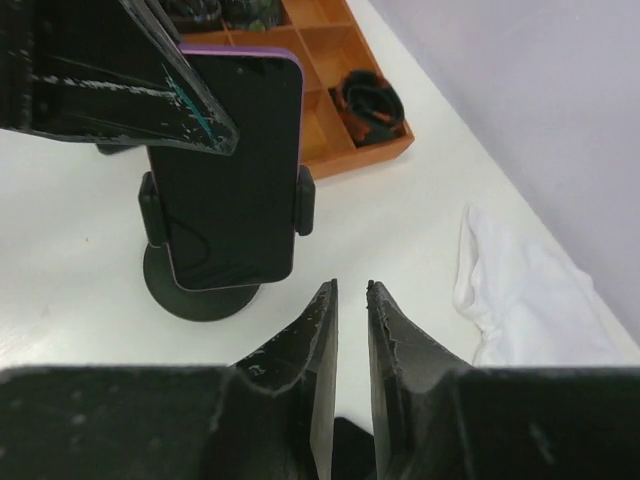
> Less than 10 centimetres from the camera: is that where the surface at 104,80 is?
no
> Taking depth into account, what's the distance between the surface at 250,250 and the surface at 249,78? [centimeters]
10.4 centimetres
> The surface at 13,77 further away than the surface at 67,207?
no
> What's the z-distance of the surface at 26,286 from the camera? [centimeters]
38.8 centimetres
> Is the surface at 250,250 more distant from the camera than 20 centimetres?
yes
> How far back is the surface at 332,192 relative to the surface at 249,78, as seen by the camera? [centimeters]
32.4 centimetres
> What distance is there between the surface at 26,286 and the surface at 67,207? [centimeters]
7.7 centimetres
